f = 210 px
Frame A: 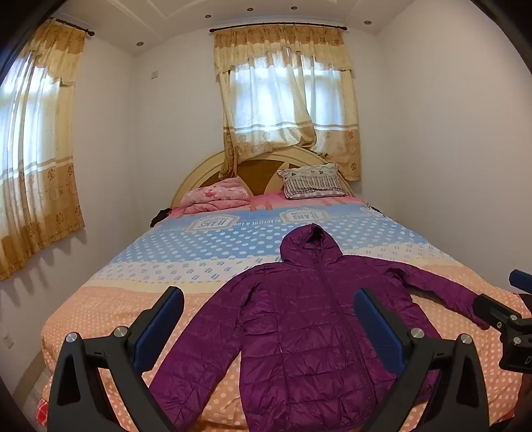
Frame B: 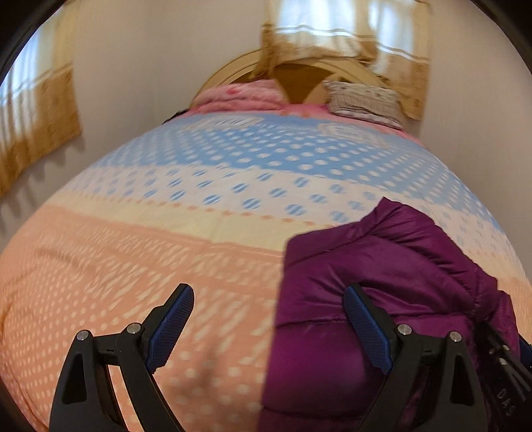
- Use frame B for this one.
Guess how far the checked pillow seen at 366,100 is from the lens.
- ~1.09 metres
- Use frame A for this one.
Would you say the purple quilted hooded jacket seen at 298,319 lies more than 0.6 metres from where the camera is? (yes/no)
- no
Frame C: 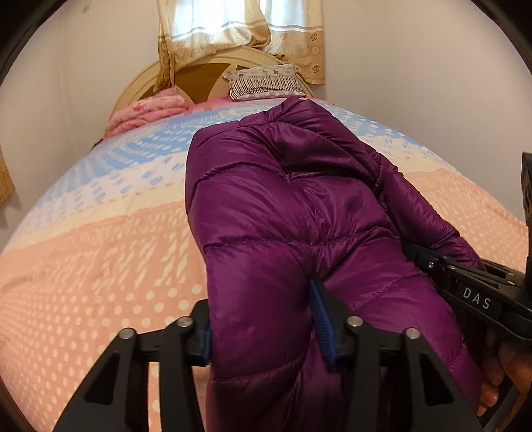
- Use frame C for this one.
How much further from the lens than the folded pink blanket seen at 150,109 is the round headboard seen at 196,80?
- ~0.27 metres
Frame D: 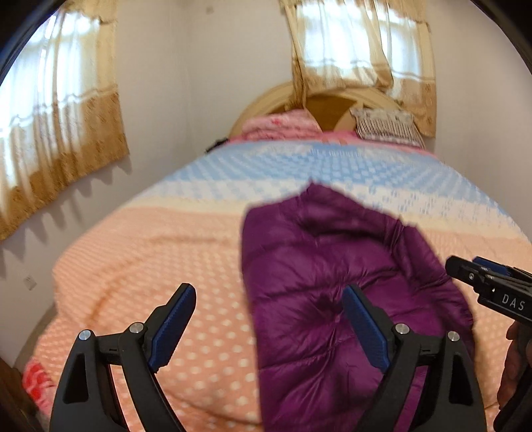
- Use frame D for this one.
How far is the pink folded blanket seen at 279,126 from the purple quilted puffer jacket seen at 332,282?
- ~1.37 metres
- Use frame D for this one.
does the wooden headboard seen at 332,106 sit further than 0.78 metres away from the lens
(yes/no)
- yes
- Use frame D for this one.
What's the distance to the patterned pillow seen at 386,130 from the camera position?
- ~1.27 metres
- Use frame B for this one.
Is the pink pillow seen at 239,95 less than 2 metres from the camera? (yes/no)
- yes
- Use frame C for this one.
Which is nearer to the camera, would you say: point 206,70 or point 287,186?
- point 287,186
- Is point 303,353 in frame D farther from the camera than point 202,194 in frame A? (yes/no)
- no
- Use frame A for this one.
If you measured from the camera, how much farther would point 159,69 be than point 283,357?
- ~1.28 metres
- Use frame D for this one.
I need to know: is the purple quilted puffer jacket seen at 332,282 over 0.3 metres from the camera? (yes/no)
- no
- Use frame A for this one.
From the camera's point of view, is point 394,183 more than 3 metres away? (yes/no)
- no
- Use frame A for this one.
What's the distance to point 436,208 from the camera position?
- ~1.36 metres
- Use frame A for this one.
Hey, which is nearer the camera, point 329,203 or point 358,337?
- point 358,337
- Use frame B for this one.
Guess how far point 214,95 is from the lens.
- ~1.05 metres
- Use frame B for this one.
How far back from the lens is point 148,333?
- ~0.06 metres
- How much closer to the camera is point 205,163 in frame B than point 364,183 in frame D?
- 0.11 metres
